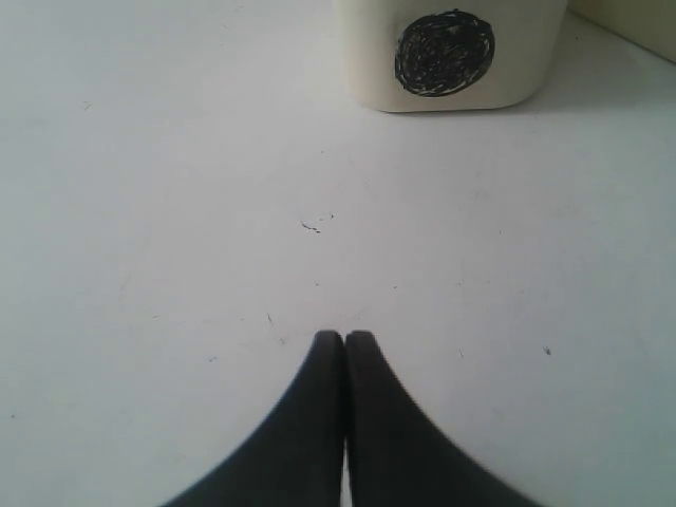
Operator: Which sits further from the lens, the spot at pixel (x=27, y=150) or the circle bin at pixel (x=449, y=63)?
A: the circle bin at pixel (x=449, y=63)
B: the spot at pixel (x=27, y=150)
Robot: B
Operator: Is the spot at pixel (x=237, y=211) less than 7.1 inches out from the lens?
A: No
B: Yes
Robot: A
Operator: Is the spot at pixel (x=250, y=225) or the spot at pixel (x=323, y=97) the nearer one?
A: the spot at pixel (x=323, y=97)
B: the spot at pixel (x=250, y=225)
Robot: B
Operator: Taking depth into account, what's the distance between the spot at pixel (x=410, y=228) and the circle bin at pixel (x=449, y=63)?
A: 4.0 inches
B: 2.0 inches
Robot: A
Operator: Distance of the spot at pixel (x=410, y=228) from camera < 8 inches?
A: Yes
B: No
Robot: B
Operator: What is the distance between the spot at pixel (x=250, y=225) and the spot at pixel (x=348, y=231), measured point to point?
A: 1.3 inches
B: 0.7 inches
C: 2.4 inches
D: 4.7 inches
Robot: C
Operator: depth from camera for the spot at pixel (x=386, y=222)
A: 19.6 inches
B: 12.6 inches
Robot: B
Operator: What distance separates the spot at pixel (x=348, y=231) from the camera?
A: 19.9 inches
B: 12.5 inches
Robot: B
